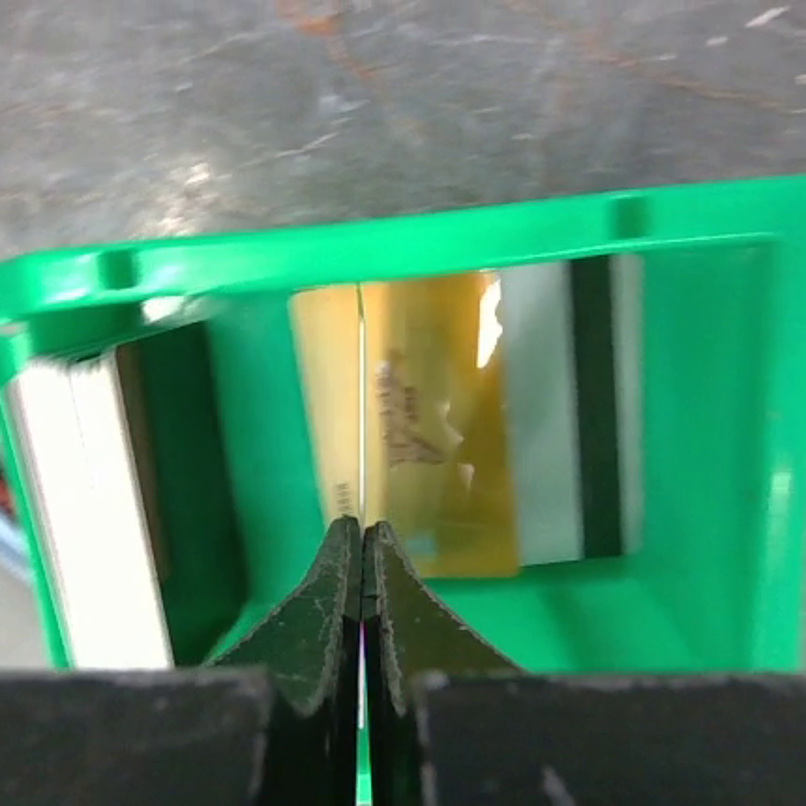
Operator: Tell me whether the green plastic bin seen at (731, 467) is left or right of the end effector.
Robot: right
